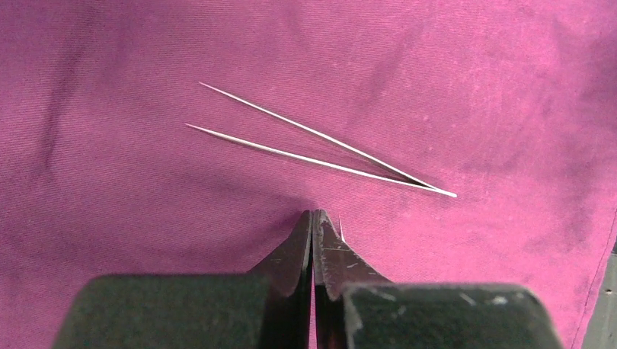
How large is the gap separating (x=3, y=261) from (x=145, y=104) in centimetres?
7.3

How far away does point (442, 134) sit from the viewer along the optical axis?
0.170 meters

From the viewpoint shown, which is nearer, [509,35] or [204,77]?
[204,77]

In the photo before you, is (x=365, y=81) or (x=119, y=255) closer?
(x=119, y=255)

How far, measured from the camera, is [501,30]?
177 mm

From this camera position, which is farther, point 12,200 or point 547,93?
point 547,93

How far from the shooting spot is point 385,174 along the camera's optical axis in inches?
6.33

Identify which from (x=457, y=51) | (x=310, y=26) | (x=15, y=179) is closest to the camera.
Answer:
(x=15, y=179)

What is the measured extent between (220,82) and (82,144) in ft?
0.182

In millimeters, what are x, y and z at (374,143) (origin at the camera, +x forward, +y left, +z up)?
(158, -32, 15)

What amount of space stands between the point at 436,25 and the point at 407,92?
0.128ft

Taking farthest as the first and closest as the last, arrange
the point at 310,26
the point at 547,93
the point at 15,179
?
the point at 547,93 > the point at 310,26 > the point at 15,179

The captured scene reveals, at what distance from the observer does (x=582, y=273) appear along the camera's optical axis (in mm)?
205

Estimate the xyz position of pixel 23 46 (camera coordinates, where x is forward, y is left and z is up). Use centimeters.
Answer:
(11.3, 9.8, 4.4)

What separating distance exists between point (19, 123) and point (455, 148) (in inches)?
7.36

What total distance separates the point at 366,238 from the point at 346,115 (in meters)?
0.059

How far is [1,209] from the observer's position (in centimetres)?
11.4

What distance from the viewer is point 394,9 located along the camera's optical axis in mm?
157

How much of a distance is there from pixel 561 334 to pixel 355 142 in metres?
0.185

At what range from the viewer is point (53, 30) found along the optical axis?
0.116 metres

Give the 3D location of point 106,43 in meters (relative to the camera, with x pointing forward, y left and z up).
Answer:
(0.121, 0.074, 0.048)

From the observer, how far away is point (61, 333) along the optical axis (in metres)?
0.031

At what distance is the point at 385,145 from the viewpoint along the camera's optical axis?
160mm
